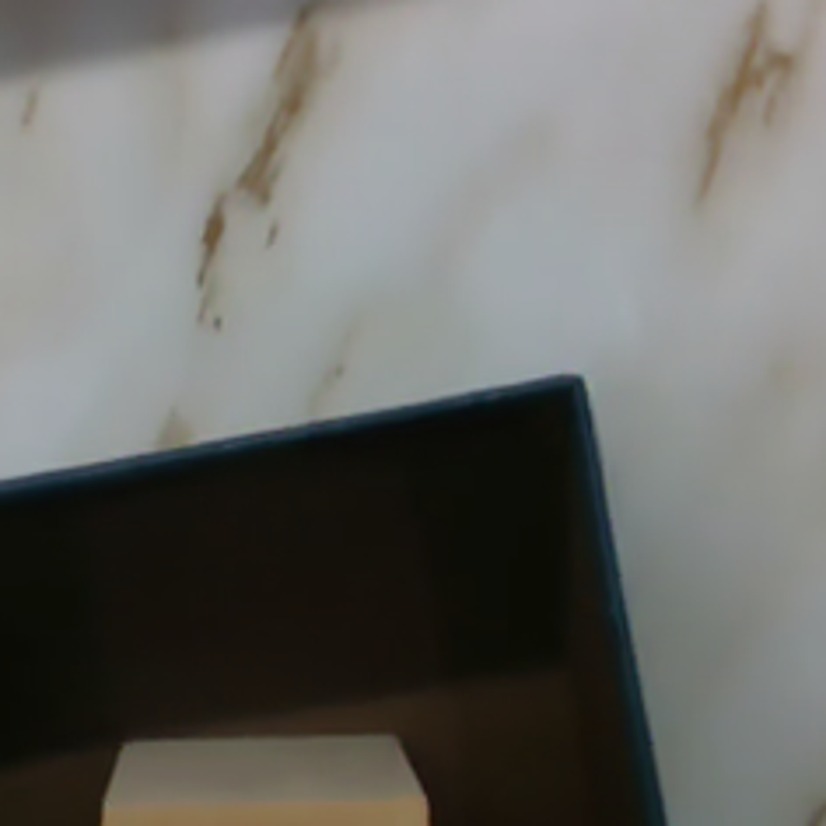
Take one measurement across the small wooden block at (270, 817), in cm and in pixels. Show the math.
True size ≈ 5.5 cm
Edges: (103, 817), (428, 817)
Apparent size = 428 - 103 = 325 px
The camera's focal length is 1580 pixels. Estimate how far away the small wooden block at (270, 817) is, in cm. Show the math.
Distance = focal length × true size / apparent size = 1580 × 5.5 / 325 = 26.7 cm
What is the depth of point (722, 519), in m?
0.341
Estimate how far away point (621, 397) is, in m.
0.340
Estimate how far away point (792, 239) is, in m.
0.338
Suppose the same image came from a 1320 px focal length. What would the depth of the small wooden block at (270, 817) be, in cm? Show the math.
Distance = focal length × true size / apparent size = 1320 × 5.5 / 325 = 22.3 cm
